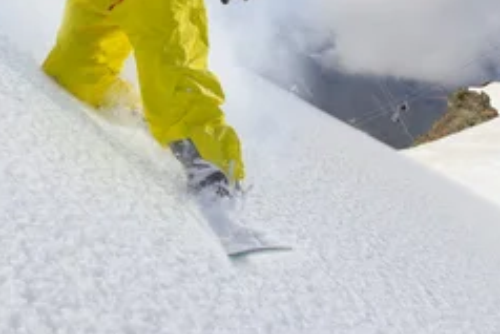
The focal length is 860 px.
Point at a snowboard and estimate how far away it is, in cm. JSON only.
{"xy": [234, 230], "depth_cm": 234.5}
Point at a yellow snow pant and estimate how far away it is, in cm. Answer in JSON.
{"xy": [158, 49], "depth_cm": 281.9}
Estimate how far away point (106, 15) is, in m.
3.06
